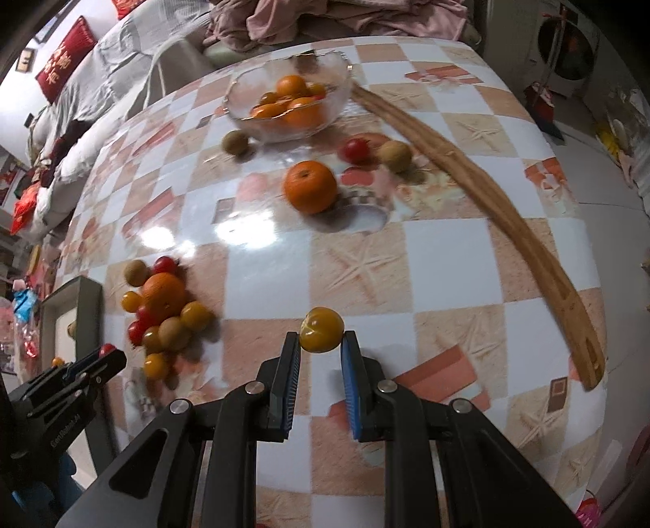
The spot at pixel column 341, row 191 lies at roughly 18.2 cm from the camera.
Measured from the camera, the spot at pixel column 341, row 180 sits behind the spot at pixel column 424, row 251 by 2.9 cm.
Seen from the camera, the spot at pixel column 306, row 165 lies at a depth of 15.9 cm.
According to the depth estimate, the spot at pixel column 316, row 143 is 20.3 cm from the camera.
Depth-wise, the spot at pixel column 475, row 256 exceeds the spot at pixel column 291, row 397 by 6.9 cm.
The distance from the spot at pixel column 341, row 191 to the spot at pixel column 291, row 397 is 15.1 cm.
